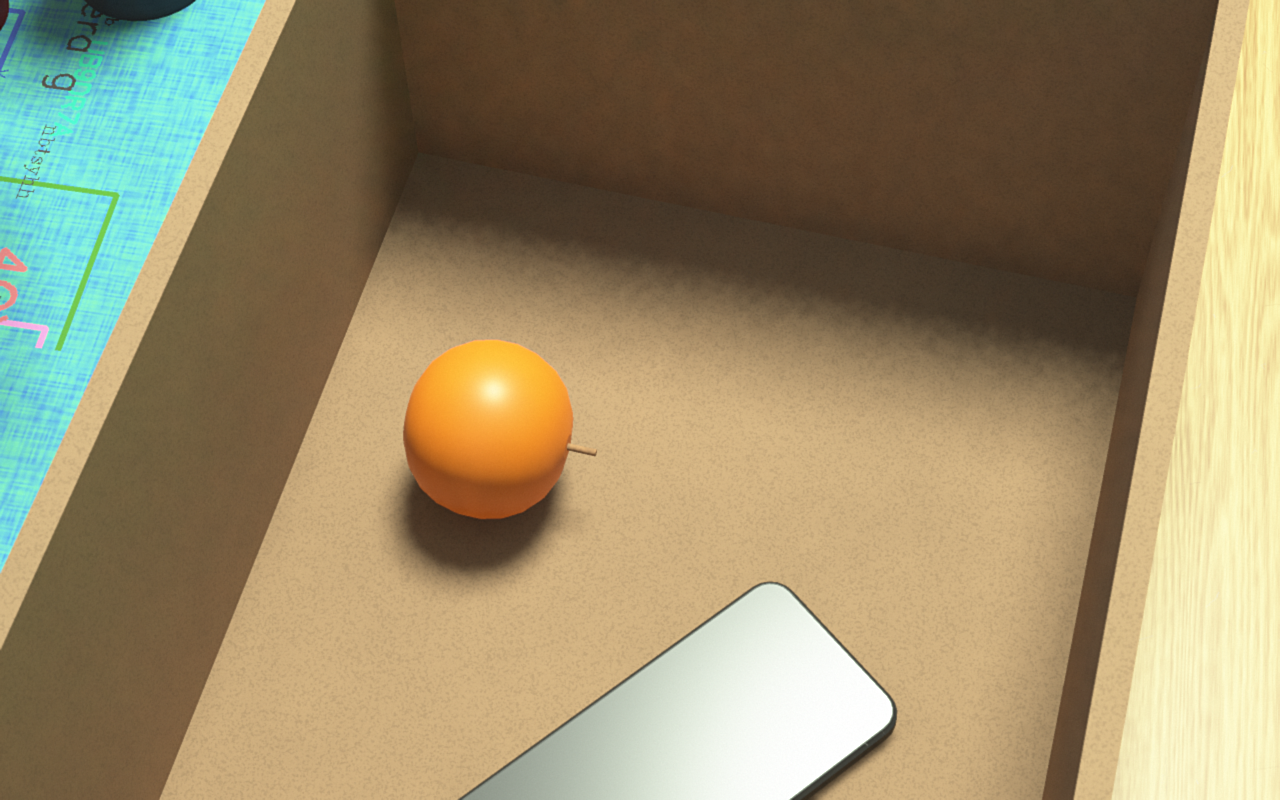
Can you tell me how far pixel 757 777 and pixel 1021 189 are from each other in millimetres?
234

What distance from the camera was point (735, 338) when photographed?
2.883ft

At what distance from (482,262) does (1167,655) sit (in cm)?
29.1

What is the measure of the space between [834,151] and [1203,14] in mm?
155

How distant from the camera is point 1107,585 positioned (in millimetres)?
660

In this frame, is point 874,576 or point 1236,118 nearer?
point 874,576

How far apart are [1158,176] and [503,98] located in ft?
0.792

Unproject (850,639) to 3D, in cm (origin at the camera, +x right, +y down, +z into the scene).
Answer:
(7.2, 8.2, 81.2)

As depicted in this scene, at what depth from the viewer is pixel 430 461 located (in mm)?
801

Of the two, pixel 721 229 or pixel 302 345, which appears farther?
pixel 721 229

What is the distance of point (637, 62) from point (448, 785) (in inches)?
10.37

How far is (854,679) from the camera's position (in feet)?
2.607

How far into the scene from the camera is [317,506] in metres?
0.844

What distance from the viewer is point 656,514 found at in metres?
0.839

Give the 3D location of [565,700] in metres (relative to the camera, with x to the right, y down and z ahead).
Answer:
(-0.025, 0.101, 0.802)

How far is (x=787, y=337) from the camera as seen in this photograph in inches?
34.59

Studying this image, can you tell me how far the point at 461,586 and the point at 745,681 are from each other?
10.6 centimetres

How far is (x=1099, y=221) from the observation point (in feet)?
2.801

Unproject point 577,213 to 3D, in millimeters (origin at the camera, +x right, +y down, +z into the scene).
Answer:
(-24, -72, 911)

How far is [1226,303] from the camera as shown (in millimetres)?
888
